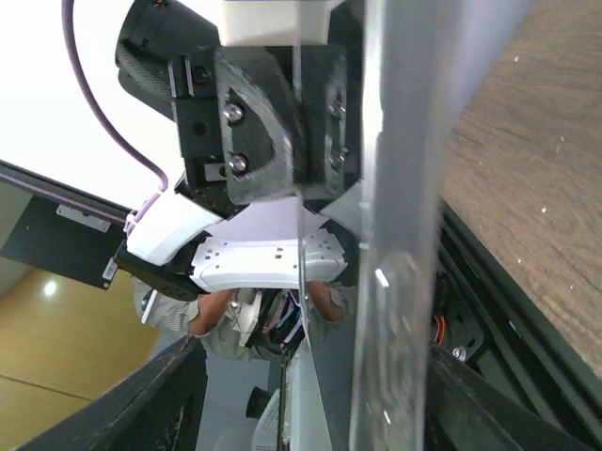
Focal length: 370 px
Of the pair the spot at (308, 186) and the spot at (293, 401), the one farther out is the spot at (293, 401).
Checking the spot at (39, 148) against the spot at (234, 51), the farther from the camera turns out to be the spot at (39, 148).
The spot at (522, 23) has a depth from the camera of 51.6 cm.
The estimated depth of the spot at (538, 211) from the camera is 36.3 cm.
In camera coordinates, the spot at (87, 52) has a depth of 58.8 cm.
The 3D distance between the spot at (234, 51) and the spot at (39, 148) comes to 72.1 cm.
The distance from the spot at (308, 186) to the spot at (538, 211) is 34.4 cm.
